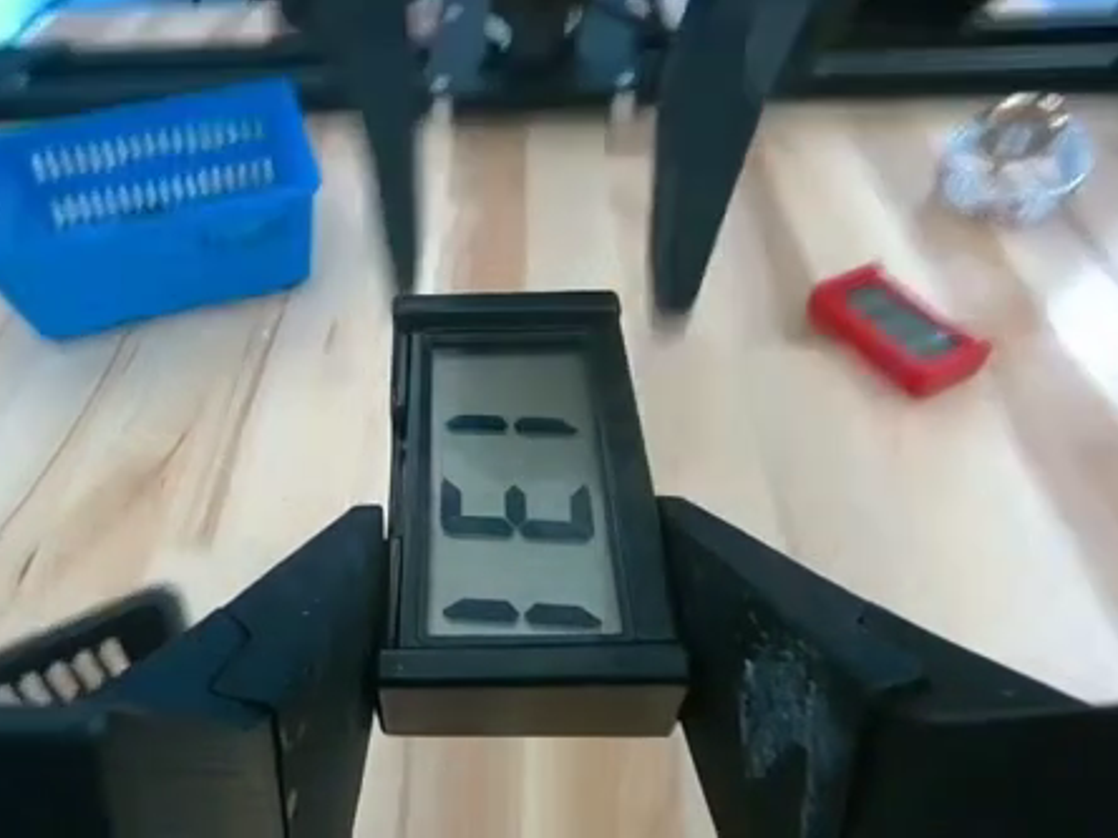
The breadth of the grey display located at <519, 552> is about 0.9 in.
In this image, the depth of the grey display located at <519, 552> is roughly 3.8 in.
